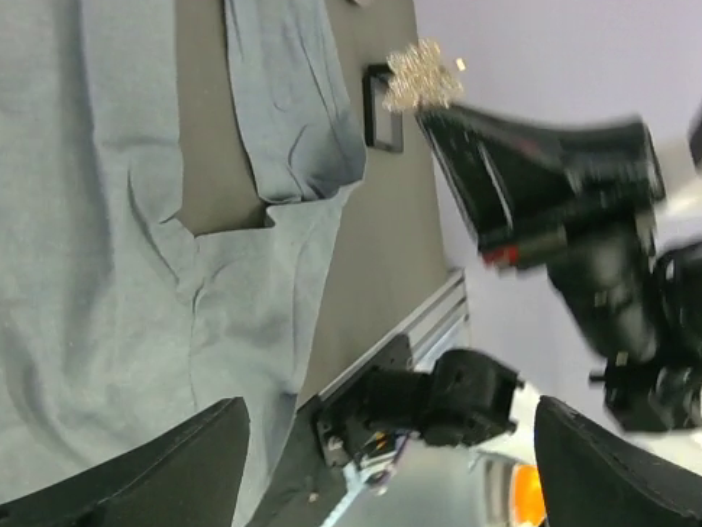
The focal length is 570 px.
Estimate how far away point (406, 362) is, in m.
0.667
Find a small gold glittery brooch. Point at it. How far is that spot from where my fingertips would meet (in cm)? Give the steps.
Where the fingertips would meet: at (387, 411), depth ≈ 14.9 cm
Small gold glittery brooch: at (423, 83), depth ≈ 29.0 cm
Ahead = object depth - fingertip depth = 29.0 - 14.9 = 14.1 cm
Right of the fingertips ≈ 1.9 cm
Down from the fingertips ≈ -15.0 cm
Distance = √(ahead² + right² + down²) = √(14.1² + 1.9² + (-15.0)²) = 20.7 cm
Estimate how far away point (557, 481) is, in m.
0.127
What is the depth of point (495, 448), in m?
0.524
